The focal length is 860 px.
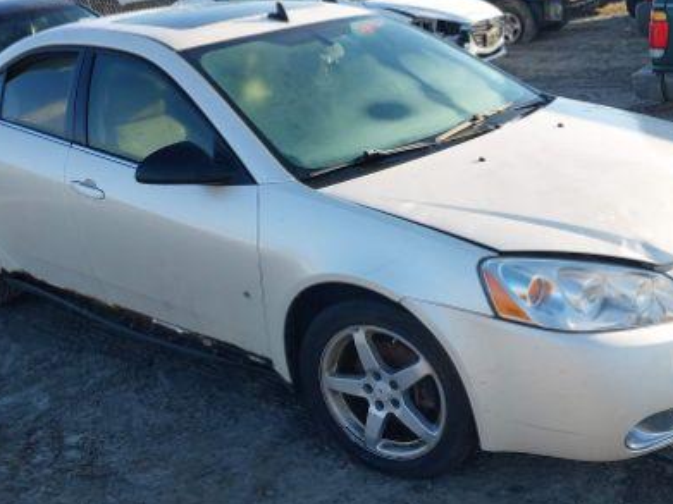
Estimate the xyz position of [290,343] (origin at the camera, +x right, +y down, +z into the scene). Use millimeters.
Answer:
(-178, 351, 3306)

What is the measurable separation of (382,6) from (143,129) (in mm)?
7814

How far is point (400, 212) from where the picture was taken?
295 centimetres

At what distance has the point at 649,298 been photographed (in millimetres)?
2641

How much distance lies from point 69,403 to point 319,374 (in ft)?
4.77

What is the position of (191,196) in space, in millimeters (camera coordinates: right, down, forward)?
(-569, -216, 3441)

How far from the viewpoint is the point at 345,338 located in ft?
10.2

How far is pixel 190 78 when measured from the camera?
3.56 m

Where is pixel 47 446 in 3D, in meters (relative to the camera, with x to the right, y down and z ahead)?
(-1.23, 0.83, 3.69)

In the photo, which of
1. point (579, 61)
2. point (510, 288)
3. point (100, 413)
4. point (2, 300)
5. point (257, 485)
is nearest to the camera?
point (510, 288)

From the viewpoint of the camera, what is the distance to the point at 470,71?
167 inches

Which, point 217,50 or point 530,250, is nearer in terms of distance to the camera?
point 530,250

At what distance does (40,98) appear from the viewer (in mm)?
4334

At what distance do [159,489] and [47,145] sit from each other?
180cm

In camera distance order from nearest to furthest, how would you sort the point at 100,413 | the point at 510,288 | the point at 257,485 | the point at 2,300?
1. the point at 510,288
2. the point at 257,485
3. the point at 100,413
4. the point at 2,300

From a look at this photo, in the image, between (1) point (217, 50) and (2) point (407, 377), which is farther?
(1) point (217, 50)

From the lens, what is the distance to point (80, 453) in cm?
360

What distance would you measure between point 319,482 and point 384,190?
1118 millimetres

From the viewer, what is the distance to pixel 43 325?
4.96m

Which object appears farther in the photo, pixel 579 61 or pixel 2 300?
pixel 579 61

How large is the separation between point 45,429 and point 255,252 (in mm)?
1398

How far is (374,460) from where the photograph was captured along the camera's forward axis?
3185 mm

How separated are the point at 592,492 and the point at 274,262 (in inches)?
55.1
